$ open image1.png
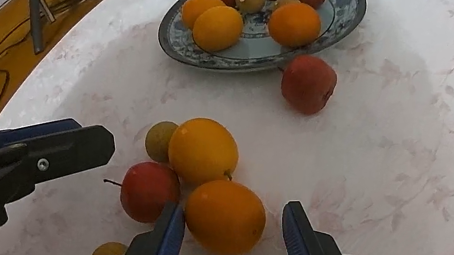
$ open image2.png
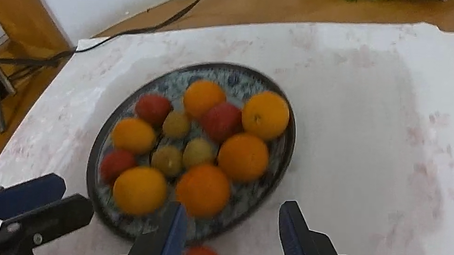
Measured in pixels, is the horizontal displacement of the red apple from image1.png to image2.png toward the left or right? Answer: left
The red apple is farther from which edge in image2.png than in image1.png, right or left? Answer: right
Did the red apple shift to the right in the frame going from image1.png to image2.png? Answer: no
